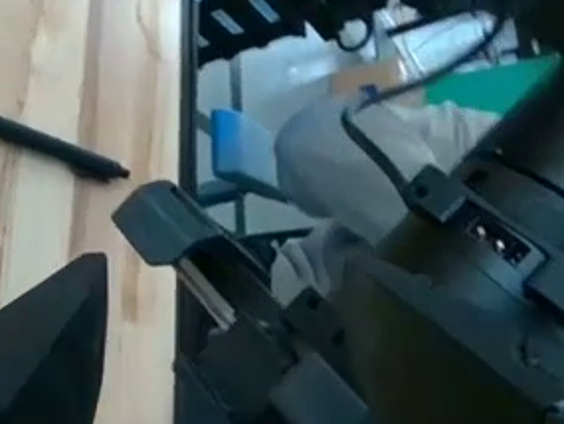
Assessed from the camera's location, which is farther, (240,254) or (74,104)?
(74,104)

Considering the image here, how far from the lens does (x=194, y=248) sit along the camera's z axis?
0.206 m

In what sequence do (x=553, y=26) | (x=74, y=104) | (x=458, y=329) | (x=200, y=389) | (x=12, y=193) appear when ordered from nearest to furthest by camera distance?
(x=458, y=329) < (x=200, y=389) < (x=553, y=26) < (x=12, y=193) < (x=74, y=104)

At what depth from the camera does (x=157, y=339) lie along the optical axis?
0.373 meters

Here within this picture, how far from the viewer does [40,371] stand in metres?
0.066

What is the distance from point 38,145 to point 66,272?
233mm

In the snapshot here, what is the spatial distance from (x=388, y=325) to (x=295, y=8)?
0.618 metres

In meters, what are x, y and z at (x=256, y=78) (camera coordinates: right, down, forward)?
(-0.113, -0.556, 2.661)

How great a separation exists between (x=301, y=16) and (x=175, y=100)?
297 millimetres

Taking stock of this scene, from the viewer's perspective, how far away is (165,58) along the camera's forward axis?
43.0 centimetres

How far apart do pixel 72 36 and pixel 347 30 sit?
438 millimetres

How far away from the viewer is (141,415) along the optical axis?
0.350 metres

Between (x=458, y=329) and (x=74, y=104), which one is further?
(x=74, y=104)

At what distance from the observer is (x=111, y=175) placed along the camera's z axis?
35.3 centimetres

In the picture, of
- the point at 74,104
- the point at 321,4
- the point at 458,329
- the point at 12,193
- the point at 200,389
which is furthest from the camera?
the point at 321,4

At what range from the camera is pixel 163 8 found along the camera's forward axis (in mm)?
439

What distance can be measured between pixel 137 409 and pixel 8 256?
118mm

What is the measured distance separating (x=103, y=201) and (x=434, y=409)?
29.3 centimetres

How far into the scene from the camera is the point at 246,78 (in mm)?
2581

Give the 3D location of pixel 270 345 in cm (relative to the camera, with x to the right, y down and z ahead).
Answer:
(-0.4, 3.8, 18.6)

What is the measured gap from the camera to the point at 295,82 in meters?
3.067

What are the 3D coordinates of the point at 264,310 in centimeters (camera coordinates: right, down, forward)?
(-0.6, 3.0, 20.0)

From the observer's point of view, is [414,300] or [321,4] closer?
[414,300]
